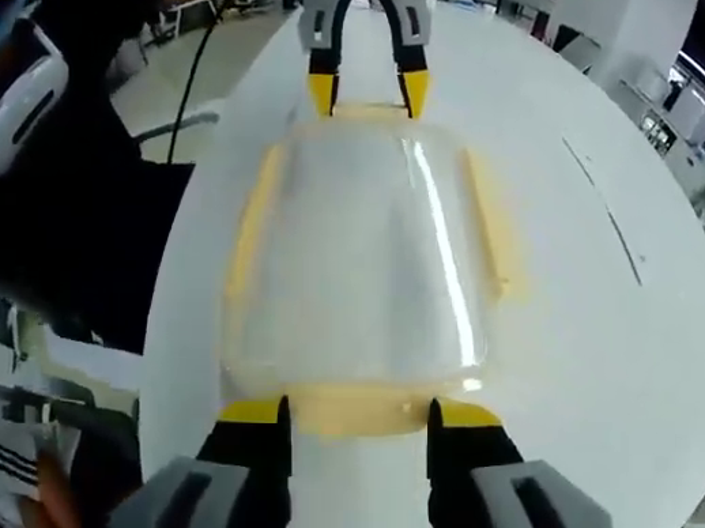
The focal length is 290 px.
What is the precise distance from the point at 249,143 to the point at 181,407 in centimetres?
30.3

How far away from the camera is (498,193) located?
292 millimetres

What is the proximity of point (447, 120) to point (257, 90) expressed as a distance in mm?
308

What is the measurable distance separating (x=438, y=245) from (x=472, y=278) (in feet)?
0.13

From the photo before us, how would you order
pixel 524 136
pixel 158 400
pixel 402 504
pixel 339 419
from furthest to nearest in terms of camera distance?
pixel 524 136 → pixel 158 400 → pixel 402 504 → pixel 339 419

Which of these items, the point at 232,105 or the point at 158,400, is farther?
the point at 232,105

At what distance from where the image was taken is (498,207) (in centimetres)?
28.2

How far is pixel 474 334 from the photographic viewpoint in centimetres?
20.6

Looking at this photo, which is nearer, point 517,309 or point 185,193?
point 517,309

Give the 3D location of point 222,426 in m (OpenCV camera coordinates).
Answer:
(-0.043, 0.053, 0.077)

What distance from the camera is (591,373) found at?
0.625 ft

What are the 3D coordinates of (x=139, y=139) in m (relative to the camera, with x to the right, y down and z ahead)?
(-0.518, -0.308, 0.509)

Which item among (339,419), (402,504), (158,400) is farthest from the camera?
(158,400)

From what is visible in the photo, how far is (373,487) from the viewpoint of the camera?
0.515 ft

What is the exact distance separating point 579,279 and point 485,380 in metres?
0.17

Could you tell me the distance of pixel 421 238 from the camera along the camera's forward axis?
0.758 feet

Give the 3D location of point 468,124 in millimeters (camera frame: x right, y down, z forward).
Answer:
(168, -205, 361)

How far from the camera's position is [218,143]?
1.079 ft

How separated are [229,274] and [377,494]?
211 millimetres

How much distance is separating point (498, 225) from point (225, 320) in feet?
0.90

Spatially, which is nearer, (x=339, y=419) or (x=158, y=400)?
(x=339, y=419)

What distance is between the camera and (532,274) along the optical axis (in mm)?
242

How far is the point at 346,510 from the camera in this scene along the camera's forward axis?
0.15m
